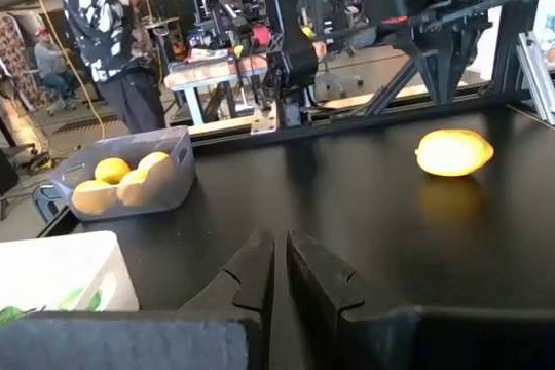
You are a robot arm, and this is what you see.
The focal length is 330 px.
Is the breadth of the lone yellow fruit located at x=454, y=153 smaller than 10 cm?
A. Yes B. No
A
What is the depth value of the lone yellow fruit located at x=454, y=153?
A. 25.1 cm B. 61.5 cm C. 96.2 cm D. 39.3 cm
D
